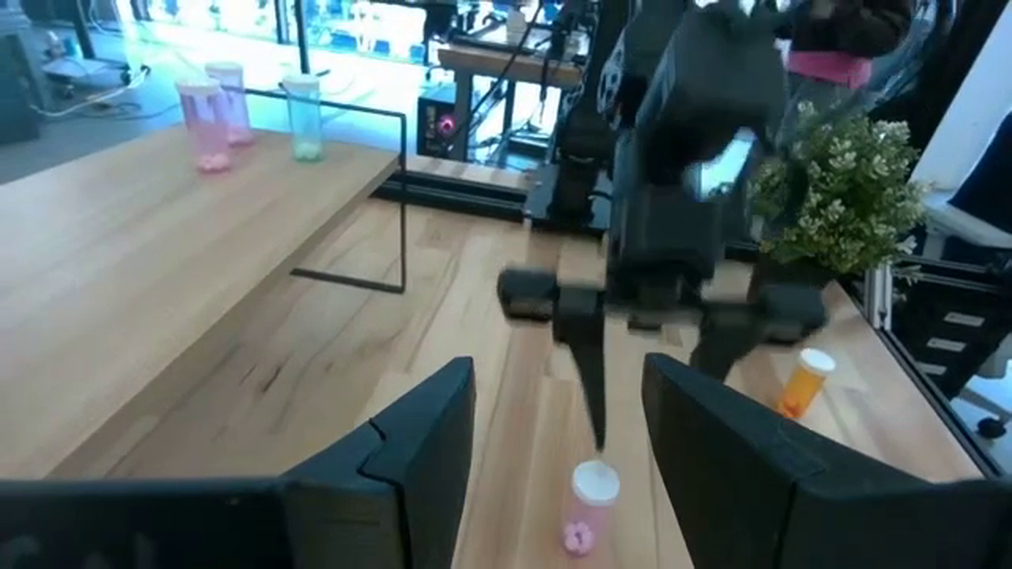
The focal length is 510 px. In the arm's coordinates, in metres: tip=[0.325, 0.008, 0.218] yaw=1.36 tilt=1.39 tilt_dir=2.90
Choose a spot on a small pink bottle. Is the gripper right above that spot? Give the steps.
Small pink bottle: at (595, 476)
Going straight down, the gripper lands: below the image
Gap right in the image ~ 0.060 m
Gap up in the image ~ 0.113 m
Image right, in the arm's axes = (cos(yaw), sin(yaw)) = (cos(1.36), sin(1.36)) = (0.209, 0.978)
Image up, in the arm's axes = (-sin(yaw), cos(yaw)) = (-0.978, 0.209)
Move = gap right * image right + gap up * image up = 0.060 * (0.209, 0.978) + 0.113 * (-0.978, 0.209) = (-0.098, 0.082) m
Goal = tip + move = (0.325, 0.008) + (-0.098, 0.082) = (0.227, 0.090) m
Length of the move = sqrt((-0.098)**2 + 0.082**2) = 0.128 m
Lined up (within 0.02 m)? 0.128 >= 0.02, so no
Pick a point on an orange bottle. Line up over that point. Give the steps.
Orange bottle: at (816, 364)
Going straight down, the gripper lands: below the image
Gap right in the image ~ 0.260 m
Gap up in the image ~ 0.240 m
Image right, in the arm's axes = (cos(yaw), sin(yaw)) = (cos(1.36), sin(1.36)) = (0.209, 0.978)
Image up, in the arm's axes = (-sin(yaw), cos(yaw)) = (-0.978, 0.209)
Move = gap right * image right + gap up * image up = 0.260 * (0.209, 0.978) + 0.240 * (-0.978, 0.209) = (-0.180, 0.304) m
Goal = tip + move = (0.325, 0.008) + (-0.180, 0.304) = (0.145, 0.312) m
Length of the move = sqrt((-0.180)**2 + 0.304**2) = 0.353 m
Lined up to begin with (within 0.02 m)? 0.353 >= 0.02, so no
